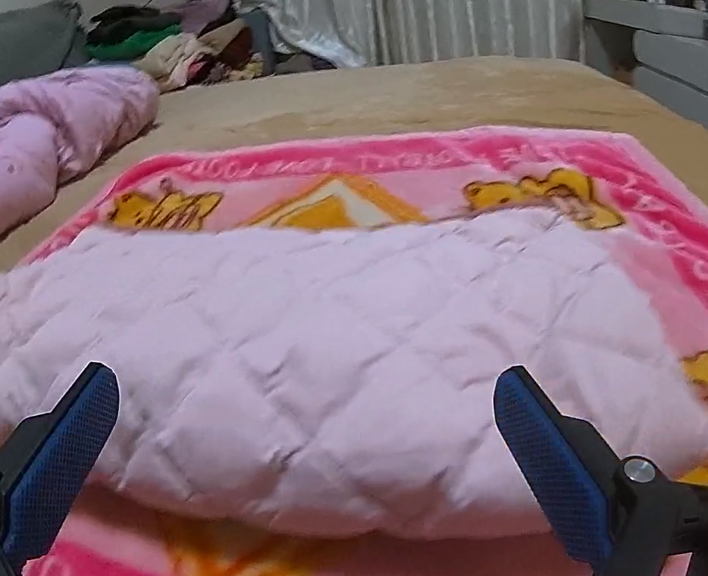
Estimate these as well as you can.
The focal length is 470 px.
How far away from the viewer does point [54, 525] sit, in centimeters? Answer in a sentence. From the lens, point [54, 525] is about 7.0 centimetres away.
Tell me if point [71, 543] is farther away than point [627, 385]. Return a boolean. true
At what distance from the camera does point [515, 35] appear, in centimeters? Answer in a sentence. The distance between the camera and point [515, 35] comes out to 245.7 centimetres.
